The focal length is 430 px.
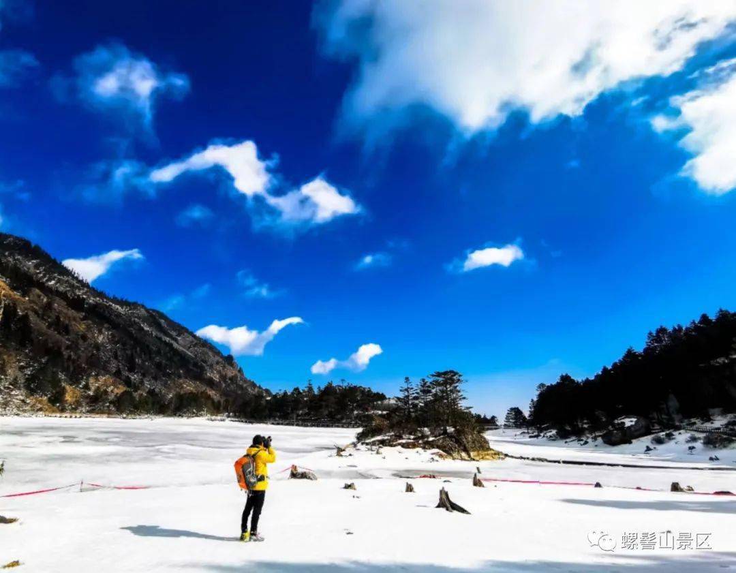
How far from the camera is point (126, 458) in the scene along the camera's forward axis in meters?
24.6

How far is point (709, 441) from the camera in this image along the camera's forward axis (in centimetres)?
4219

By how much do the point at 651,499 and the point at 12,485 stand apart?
23.2 m

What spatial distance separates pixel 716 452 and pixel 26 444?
5691 centimetres

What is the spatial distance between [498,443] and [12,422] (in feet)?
218

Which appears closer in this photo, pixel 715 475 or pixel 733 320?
pixel 715 475

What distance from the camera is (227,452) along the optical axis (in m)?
30.7

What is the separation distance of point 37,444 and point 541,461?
124ft

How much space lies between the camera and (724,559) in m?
7.19

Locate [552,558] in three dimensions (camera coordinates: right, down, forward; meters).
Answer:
(3.09, 4.56, 7.19)

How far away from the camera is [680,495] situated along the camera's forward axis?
53.2 ft

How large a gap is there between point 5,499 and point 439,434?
29503 mm

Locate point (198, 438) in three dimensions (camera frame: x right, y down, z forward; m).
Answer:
(-16.56, 14.86, 41.97)

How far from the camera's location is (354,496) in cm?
1348

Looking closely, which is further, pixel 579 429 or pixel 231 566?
pixel 579 429

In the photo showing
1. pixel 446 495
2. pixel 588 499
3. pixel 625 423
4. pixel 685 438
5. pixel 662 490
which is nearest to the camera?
pixel 446 495

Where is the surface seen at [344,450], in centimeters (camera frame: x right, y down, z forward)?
(-190, 1322, 3469)

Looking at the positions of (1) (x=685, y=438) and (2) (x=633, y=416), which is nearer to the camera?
(1) (x=685, y=438)

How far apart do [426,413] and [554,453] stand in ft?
53.7

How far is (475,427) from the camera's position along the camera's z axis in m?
38.3

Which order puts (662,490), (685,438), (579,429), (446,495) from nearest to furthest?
1. (446,495)
2. (662,490)
3. (685,438)
4. (579,429)

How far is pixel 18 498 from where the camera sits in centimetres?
1283

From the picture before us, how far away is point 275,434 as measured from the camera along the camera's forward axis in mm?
61906
